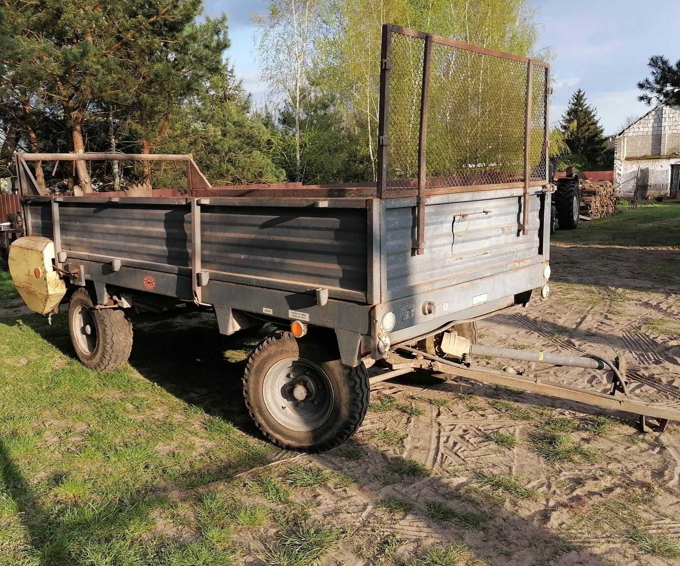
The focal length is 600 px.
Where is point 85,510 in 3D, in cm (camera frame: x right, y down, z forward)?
(-133, 119, 320)

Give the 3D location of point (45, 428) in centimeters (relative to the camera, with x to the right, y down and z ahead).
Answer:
(-207, 103, 433)

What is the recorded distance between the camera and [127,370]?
18.5ft

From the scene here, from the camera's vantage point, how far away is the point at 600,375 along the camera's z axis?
17.1 ft

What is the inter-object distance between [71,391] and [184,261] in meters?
1.74

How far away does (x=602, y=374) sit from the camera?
5238 mm

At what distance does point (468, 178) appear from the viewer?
4567mm

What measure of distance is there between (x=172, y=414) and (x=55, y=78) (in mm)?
7989

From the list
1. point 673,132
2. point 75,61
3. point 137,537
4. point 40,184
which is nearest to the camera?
point 137,537

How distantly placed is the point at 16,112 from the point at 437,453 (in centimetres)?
1157

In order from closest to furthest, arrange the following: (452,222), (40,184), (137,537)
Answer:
(137,537) < (452,222) < (40,184)

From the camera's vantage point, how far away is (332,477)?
3.54 metres

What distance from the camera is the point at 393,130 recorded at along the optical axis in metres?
3.78

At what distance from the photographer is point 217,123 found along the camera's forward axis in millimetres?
14033

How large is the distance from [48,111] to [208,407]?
9979 mm

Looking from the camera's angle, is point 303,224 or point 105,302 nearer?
point 303,224

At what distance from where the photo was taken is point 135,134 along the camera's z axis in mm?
12665

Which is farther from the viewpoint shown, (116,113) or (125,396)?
(116,113)

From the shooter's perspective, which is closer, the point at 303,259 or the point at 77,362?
the point at 303,259

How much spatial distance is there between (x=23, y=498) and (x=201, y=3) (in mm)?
10474

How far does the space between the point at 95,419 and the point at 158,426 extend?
0.51 meters

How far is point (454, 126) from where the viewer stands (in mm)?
5508

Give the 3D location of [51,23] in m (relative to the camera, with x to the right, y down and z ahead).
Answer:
(-4.79, -4.31, 10.16)
